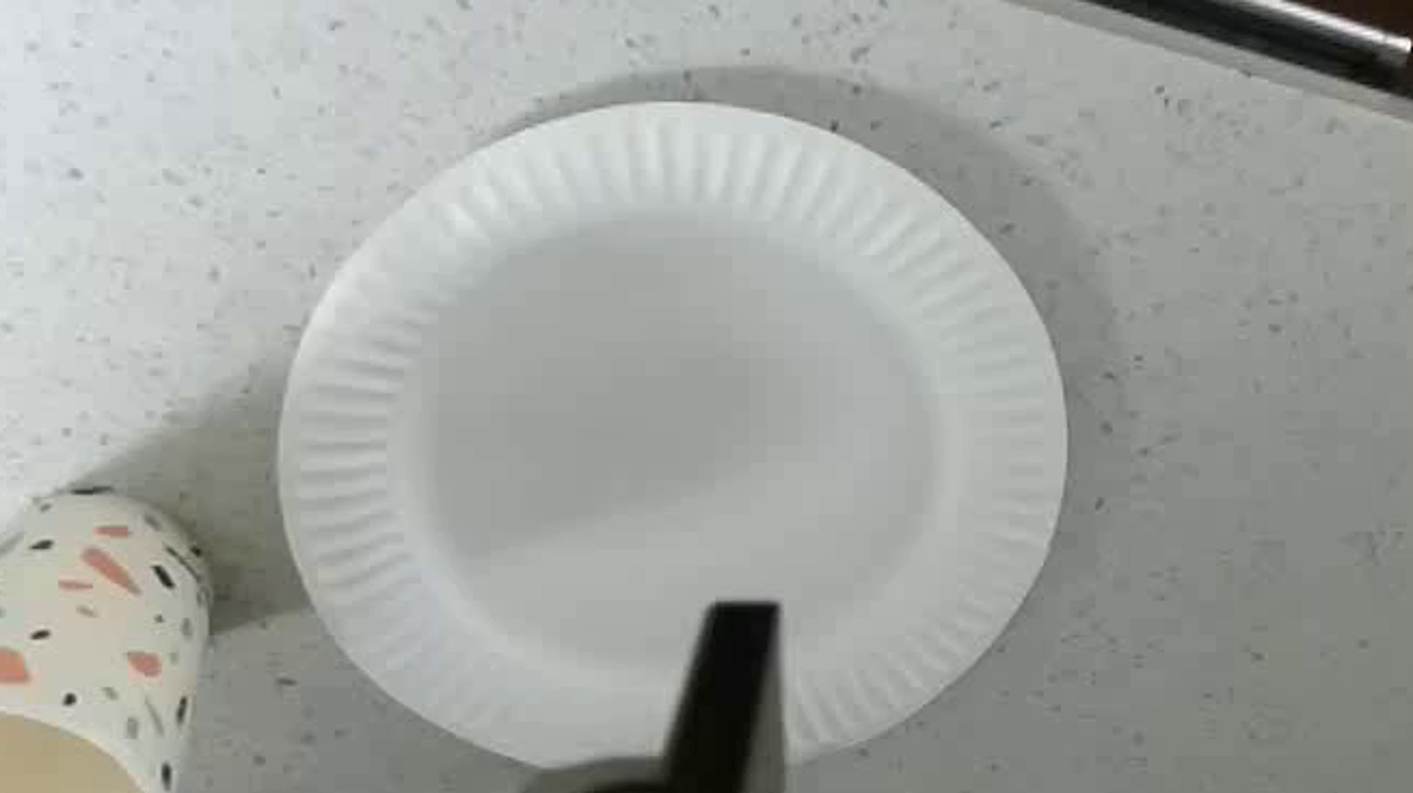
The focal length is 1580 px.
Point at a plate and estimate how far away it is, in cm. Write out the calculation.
Location: (675, 418)
Opposite edges: (276, 442), (1067, 422)
Apparent size = √((1067 - 276)² + (442 - 422)²) = 791 px
Physical size ≈ 22.3 cm
Depth = focal length × physical size / apparent size = 1580 × 22.3 / 791 = 44.5 cm
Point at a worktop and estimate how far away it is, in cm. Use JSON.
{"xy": [1344, 482], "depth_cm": 51.1}
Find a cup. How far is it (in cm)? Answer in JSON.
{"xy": [61, 642], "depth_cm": 38.5}
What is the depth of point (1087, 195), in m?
0.446
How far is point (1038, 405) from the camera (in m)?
0.464
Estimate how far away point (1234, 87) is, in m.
0.435
